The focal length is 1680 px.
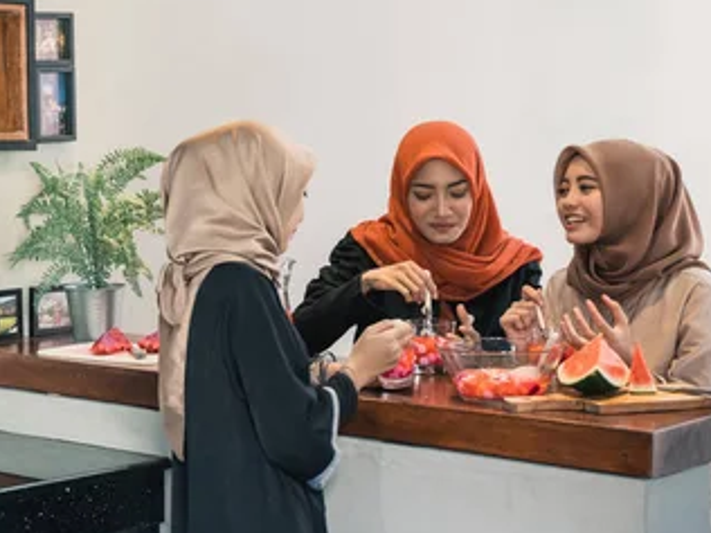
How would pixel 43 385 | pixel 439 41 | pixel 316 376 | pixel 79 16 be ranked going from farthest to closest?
1. pixel 439 41
2. pixel 79 16
3. pixel 43 385
4. pixel 316 376

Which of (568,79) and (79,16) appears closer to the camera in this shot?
(79,16)

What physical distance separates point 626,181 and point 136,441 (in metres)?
1.09

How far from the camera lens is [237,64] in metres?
4.94

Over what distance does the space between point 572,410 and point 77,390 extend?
1.17 m

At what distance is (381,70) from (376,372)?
2450 mm

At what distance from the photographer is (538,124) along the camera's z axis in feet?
18.7

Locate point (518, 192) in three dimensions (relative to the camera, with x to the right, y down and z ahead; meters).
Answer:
(0.54, -0.25, 5.65)

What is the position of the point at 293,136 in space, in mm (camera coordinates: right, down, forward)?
(-188, -397, 5102)

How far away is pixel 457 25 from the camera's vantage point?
542cm

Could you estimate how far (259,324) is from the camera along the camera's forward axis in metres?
2.69

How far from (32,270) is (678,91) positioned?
2.92 meters

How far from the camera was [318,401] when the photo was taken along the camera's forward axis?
8.96 ft

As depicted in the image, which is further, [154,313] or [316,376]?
[154,313]

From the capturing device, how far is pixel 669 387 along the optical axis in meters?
2.88

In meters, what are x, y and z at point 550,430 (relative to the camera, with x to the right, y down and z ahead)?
(0.31, 0.26, 2.71)

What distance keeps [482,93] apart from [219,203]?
2.88 metres

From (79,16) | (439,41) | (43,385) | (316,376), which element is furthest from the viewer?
(439,41)

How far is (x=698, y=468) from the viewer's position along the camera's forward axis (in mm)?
2757

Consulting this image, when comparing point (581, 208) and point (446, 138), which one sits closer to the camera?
point (581, 208)

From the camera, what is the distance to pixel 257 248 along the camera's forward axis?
274cm

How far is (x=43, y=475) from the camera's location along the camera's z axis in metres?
3.11

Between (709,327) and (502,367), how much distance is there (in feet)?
1.30
